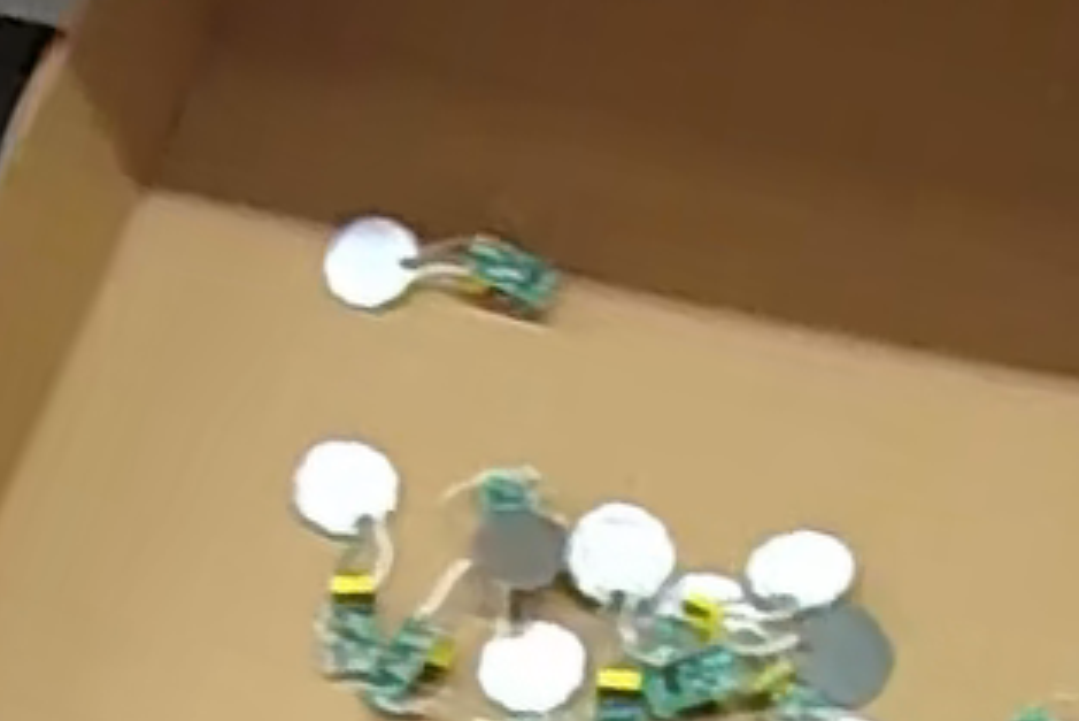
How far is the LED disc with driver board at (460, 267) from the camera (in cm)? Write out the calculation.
Opposite edges: (322, 261), (559, 272)
Real size ≈ 6.5 cm
Apparent size = √((559 − 322)² + (272 − 261)²) = 237 px
Focal length ≈ 1990 px
Distance from the camera = focal length × real size ÷ apparent size = 1990 × 6.5 ÷ 237 = 54.6 cm
